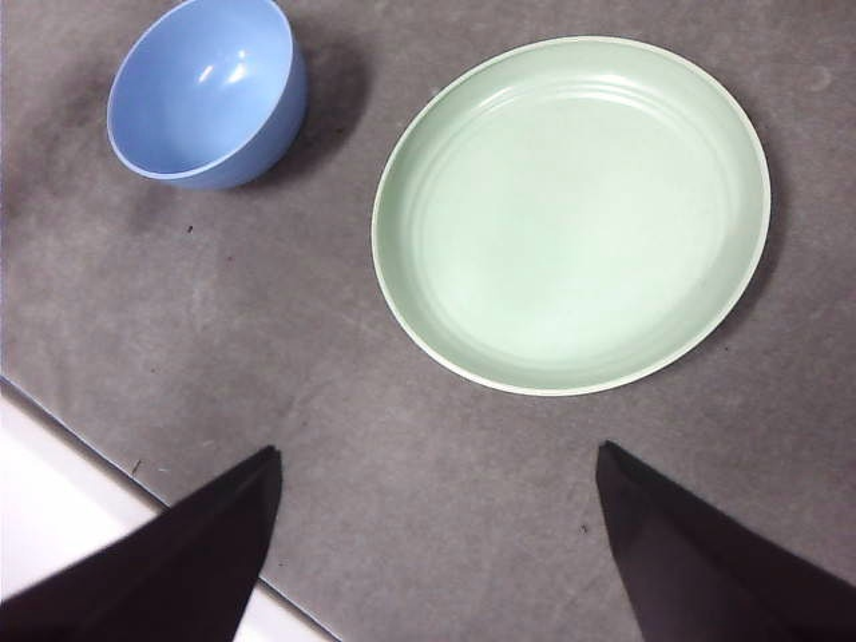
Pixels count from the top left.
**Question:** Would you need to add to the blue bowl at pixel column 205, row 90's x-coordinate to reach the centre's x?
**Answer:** yes

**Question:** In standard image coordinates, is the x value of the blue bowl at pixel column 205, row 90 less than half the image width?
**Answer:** yes

